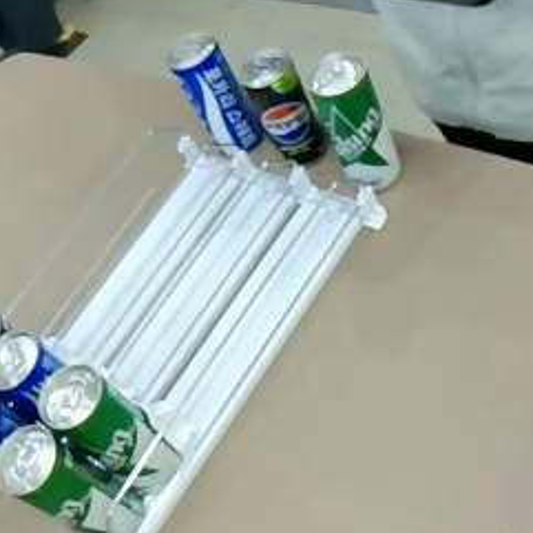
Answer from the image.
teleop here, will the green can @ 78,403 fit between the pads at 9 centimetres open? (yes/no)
Yes
